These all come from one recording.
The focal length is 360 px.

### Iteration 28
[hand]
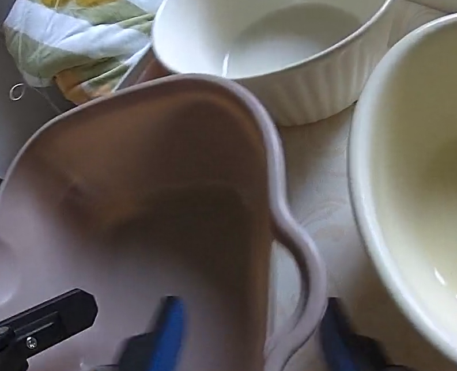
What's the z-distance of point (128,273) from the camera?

17.4 centimeters.

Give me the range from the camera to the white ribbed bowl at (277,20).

19.3 centimeters.

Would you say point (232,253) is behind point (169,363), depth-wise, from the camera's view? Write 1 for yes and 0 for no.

1


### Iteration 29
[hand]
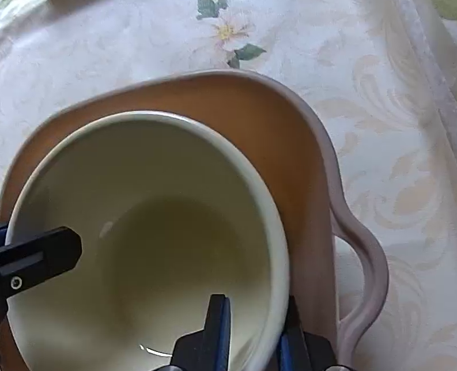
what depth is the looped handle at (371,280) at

8.8 centimeters.

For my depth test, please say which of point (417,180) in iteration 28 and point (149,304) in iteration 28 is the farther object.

Point (149,304) in iteration 28.


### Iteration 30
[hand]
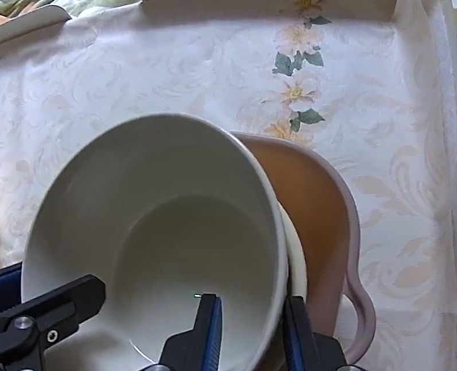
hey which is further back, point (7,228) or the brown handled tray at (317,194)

Point (7,228).

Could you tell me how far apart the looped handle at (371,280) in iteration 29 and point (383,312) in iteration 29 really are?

6.5 centimeters.

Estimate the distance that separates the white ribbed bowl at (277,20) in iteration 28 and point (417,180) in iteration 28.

13.2 centimeters.

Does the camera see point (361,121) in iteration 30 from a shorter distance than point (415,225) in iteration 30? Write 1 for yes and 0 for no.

0

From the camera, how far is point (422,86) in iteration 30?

20.0 centimeters.

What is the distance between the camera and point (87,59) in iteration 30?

32.1 centimeters.

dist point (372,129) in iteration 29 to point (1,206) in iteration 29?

17.8 centimeters.

